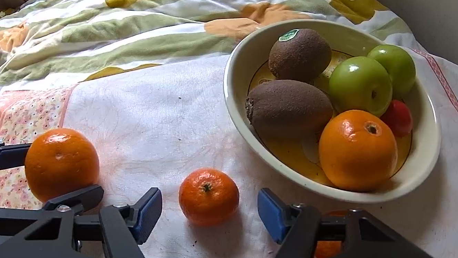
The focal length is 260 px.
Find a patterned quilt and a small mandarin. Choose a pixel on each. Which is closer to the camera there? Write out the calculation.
Patterned quilt: pixel (135, 13), depth ≈ 66.4 cm
Small mandarin: pixel (208, 196), depth ≈ 15.2 cm
Compare the depths: 15.2 < 66.4
Closer: small mandarin
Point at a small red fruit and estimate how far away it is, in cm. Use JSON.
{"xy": [400, 118], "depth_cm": 16.9}
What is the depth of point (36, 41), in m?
0.696
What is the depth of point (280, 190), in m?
0.179
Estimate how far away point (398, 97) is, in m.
0.182
